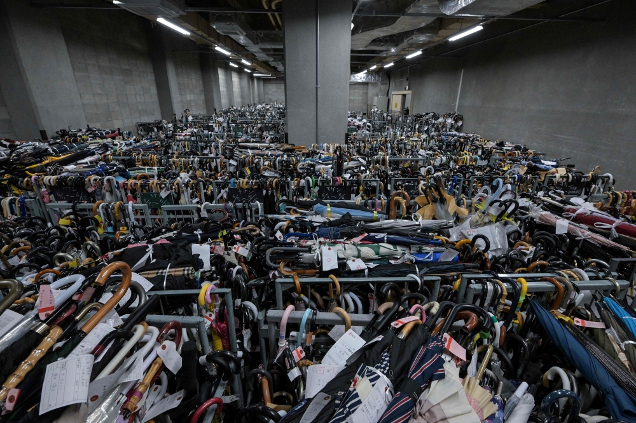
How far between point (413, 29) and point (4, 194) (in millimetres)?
13179

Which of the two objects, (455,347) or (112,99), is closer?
(455,347)

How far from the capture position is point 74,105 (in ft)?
31.6

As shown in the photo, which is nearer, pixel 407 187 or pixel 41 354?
pixel 41 354

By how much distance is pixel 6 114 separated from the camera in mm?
8336

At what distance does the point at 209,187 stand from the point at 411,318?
13.0 ft

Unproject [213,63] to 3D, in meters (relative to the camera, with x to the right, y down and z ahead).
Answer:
(-7.99, -11.34, 20.91)

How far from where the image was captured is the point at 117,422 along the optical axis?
1.19 meters

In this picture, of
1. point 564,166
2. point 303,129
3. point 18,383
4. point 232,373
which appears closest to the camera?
point 18,383

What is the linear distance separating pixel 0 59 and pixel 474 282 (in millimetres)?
12676

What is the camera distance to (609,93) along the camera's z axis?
24.2 ft

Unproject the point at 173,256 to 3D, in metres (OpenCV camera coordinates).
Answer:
(-1.22, 0.38, 2.31)

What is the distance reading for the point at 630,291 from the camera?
226 cm

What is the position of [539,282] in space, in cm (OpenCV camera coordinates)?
(160, 52, 198)

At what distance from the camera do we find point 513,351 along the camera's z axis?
1.98 metres

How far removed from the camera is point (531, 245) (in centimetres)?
309

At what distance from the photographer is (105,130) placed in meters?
10.8

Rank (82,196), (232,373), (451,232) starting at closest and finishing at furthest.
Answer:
(232,373)
(451,232)
(82,196)

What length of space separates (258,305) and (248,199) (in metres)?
2.02

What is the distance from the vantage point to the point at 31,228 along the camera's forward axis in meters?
3.58

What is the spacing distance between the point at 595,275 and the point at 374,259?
176cm

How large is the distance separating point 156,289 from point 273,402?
3.71ft

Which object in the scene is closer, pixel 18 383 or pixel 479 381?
pixel 18 383
